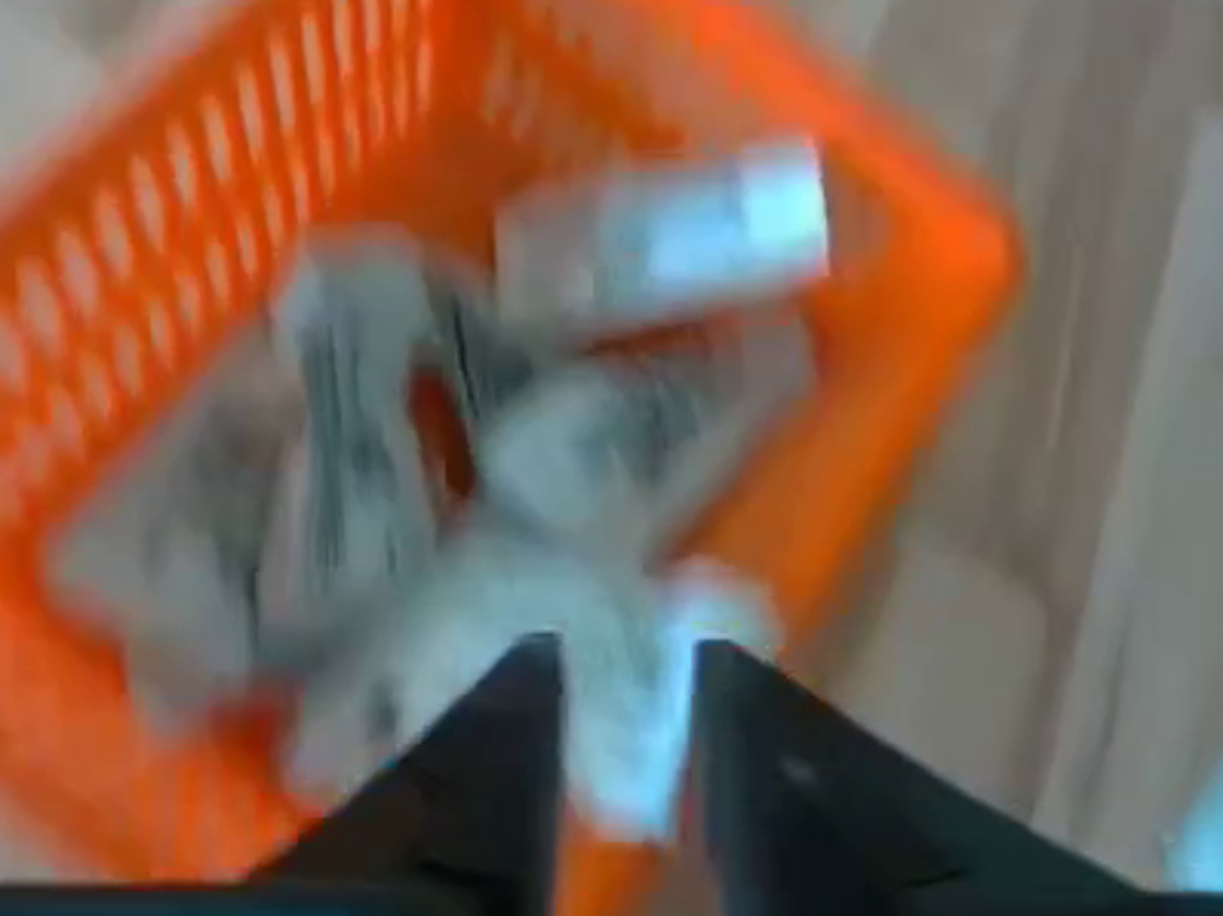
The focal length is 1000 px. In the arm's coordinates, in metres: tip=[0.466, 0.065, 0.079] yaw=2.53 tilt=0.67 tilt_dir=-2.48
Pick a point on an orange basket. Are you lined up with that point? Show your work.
Orange basket: pixel (410, 81)
Where the gripper would land if it went straight down: (513, 742)
Offset right in the picture ≈ -0.026 m
Offset up in the picture ≈ 0.120 m
Picture right, in the arm's axes = (cos(yaw), sin(yaw)) = (cos(2.53), sin(2.53)) = (-0.819, 0.574)
Picture up, in the arm's axes = (-sin(yaw), cos(yaw)) = (-0.574, -0.819)
Move = offset right * picture right + offset up * picture up = -0.026 * (-0.819, 0.574) + 0.120 * (-0.574, -0.819) = (-0.048, -0.113) m
New position = tip + move = (0.466, 0.065) + (-0.048, -0.113) = (0.418, -0.048) m
Distance to move = sqrt((-0.048)^2 + (-0.113)^2) = 0.123 m
Lined up (within 0.02 m)? 0.123 >= 0.02, so no
